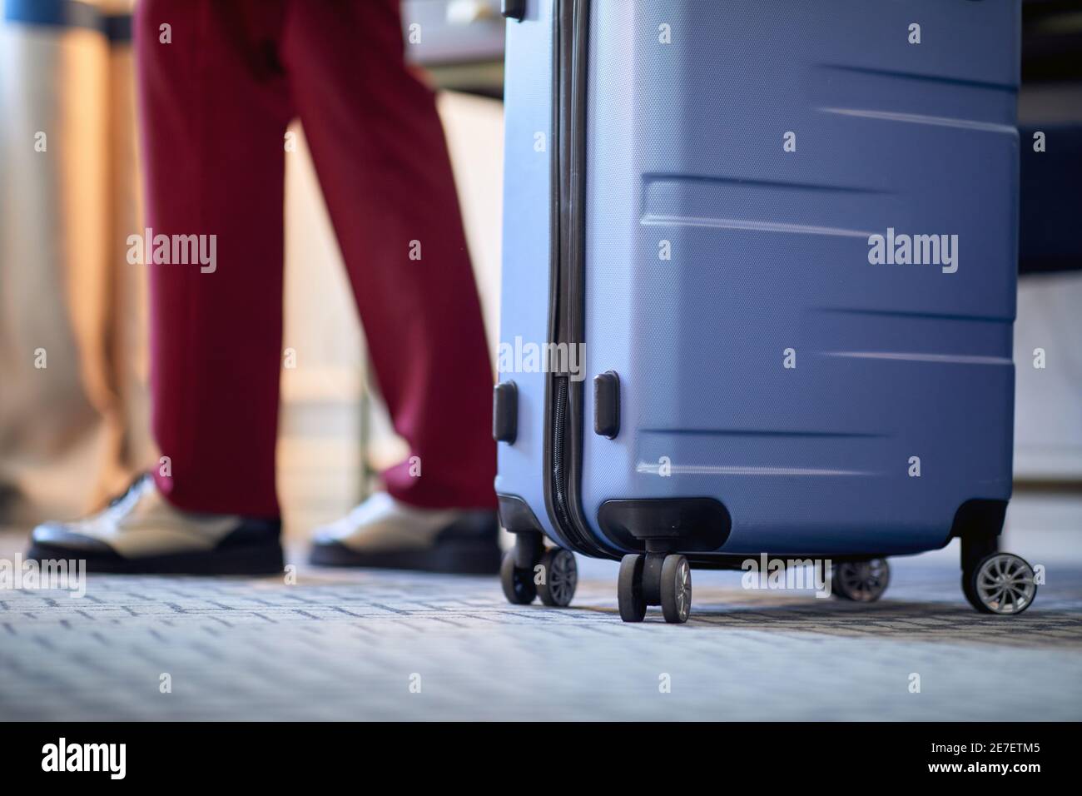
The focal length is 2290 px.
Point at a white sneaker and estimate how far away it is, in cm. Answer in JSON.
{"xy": [161, 539], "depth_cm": 225.0}
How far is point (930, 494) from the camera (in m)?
1.924
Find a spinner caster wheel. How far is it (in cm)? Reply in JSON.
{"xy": [655, 586], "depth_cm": 181.8}
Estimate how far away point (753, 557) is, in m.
1.869
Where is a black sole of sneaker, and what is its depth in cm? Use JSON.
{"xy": [177, 561], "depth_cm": 224.7}
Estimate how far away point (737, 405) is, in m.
1.837
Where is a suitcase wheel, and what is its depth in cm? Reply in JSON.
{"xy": [541, 579], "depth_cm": 195.0}
